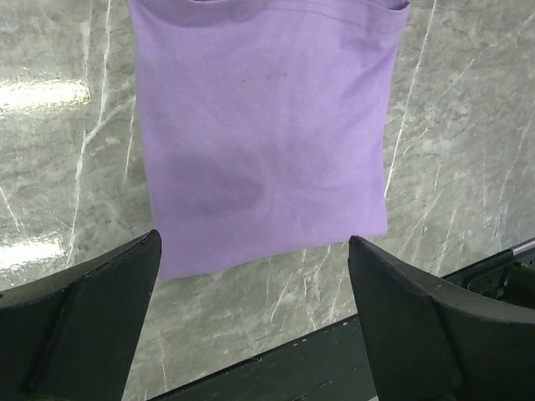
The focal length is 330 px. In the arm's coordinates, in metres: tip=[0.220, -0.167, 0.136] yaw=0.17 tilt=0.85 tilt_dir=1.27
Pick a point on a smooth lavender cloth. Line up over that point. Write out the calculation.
Smooth lavender cloth: at (262, 93)
Going straight down, the gripper lands at: (187, 203)
Offset right in the image ~ 0.065 m
Offset up in the image ~ 0.090 m
Image right, in the arm's axes = (cos(yaw), sin(yaw)) = (cos(0.17), sin(0.17)) = (0.986, 0.169)
Image up, in the arm's axes = (-sin(yaw), cos(yaw)) = (-0.169, 0.986)
Move = offset right * image right + offset up * image up = 0.065 * (0.986, 0.169) + 0.090 * (-0.169, 0.986) = (0.049, 0.100) m
Target = tip + move = (0.220, -0.167) + (0.049, 0.100) = (0.269, -0.067) m
Distance to move = sqrt(0.049**2 + 0.100**2) = 0.111 m
Lined up to begin with (within 0.02 m)? 0.111 >= 0.02, so no
